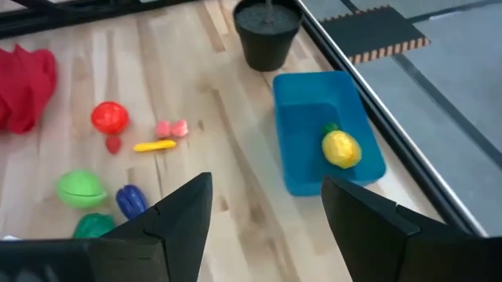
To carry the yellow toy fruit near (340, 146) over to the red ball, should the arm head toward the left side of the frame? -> Yes
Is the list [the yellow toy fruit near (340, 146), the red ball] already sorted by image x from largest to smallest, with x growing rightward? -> Yes
